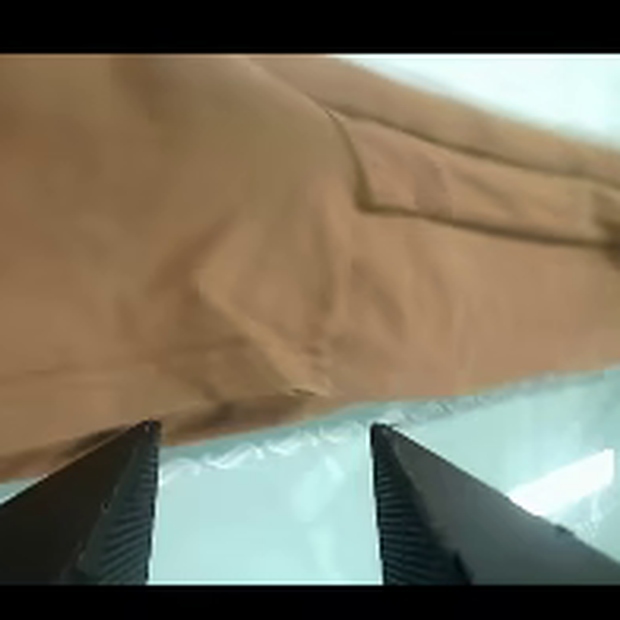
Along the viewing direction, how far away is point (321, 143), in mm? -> Approx. 349 mm.
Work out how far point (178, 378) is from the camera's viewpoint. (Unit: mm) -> Approx. 299 mm.
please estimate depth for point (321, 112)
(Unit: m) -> Approx. 0.350 m.
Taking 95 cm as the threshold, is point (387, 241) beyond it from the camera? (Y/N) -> N.
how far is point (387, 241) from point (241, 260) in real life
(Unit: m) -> Approx. 0.096 m.
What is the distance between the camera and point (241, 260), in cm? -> Approx. 32.0 cm.
